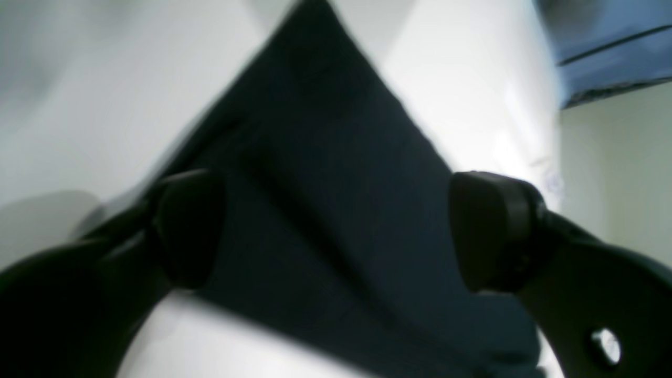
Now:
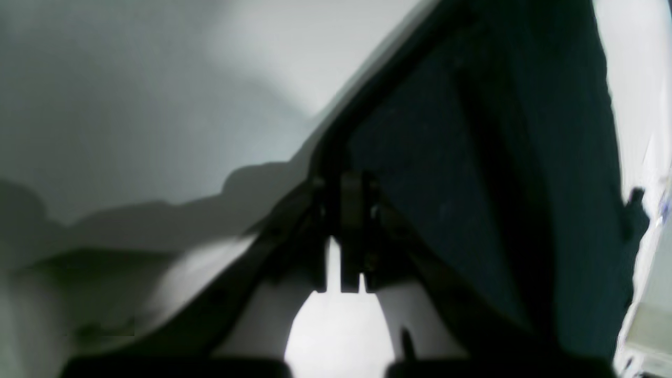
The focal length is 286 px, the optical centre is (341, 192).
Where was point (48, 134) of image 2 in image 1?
out of view
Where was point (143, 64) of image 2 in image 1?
out of view
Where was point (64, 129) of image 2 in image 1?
out of view
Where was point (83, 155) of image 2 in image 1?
out of view
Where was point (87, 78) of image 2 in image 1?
out of view
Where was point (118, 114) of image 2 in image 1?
out of view
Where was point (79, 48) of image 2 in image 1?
out of view
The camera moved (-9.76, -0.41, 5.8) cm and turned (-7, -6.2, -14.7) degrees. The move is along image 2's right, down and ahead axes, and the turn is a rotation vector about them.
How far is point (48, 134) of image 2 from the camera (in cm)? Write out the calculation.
Match in image 1: out of view, so can't triangulate
Depth by eye ≈ 7.8 cm
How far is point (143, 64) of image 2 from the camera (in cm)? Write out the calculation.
Match in image 1: out of view, so can't triangulate
Depth by eye ≈ 8.8 cm
